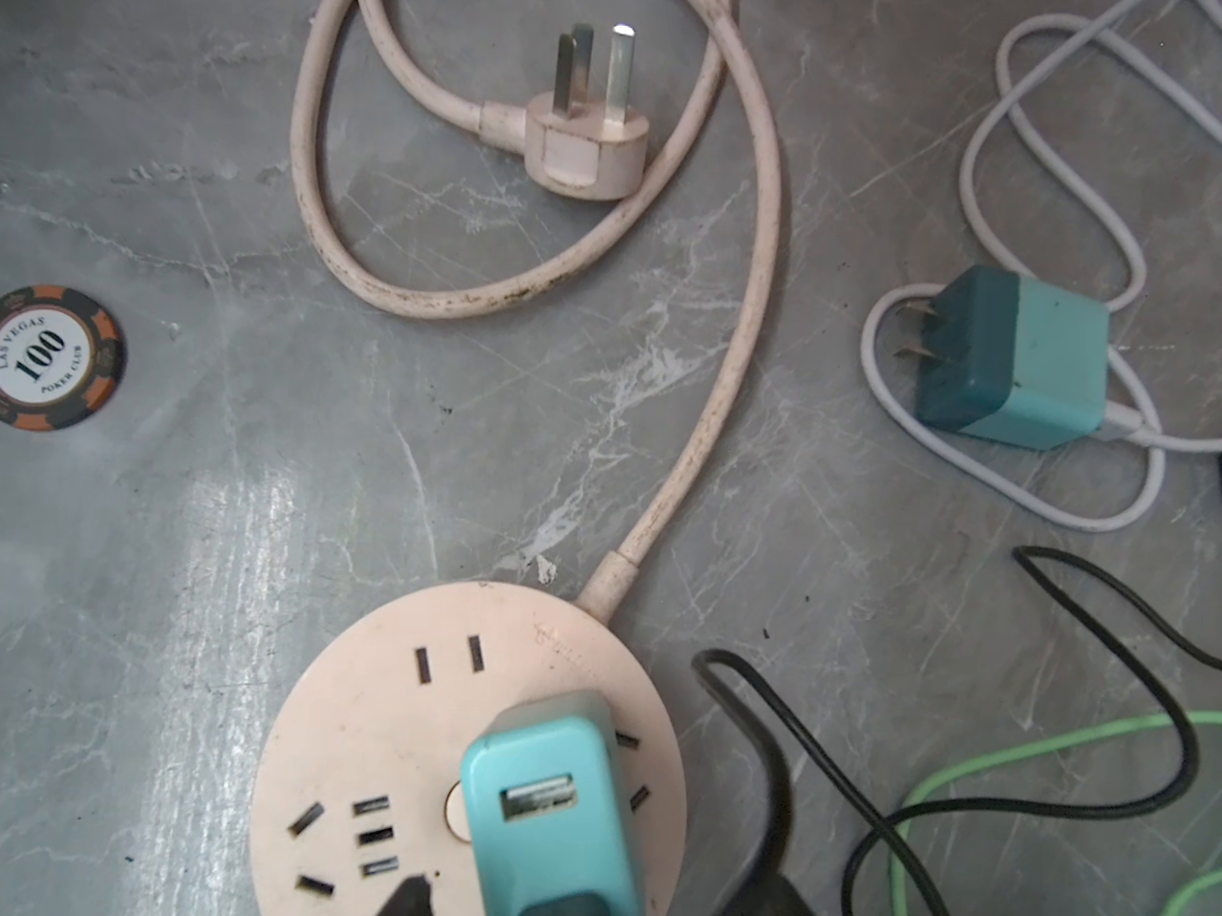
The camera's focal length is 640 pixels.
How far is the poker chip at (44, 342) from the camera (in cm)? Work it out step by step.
Actual size ≈ 4.0 cm
Edge pixels: (44, 285), (44, 430)
Apparent size = 430 - 285 = 145 px
Depth = focal length * actual size / apparent size = 640 * 4.0 / 145 = 17.7 cm
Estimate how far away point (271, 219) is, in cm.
19.5
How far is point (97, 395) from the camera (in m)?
0.179
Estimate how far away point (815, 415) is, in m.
0.204
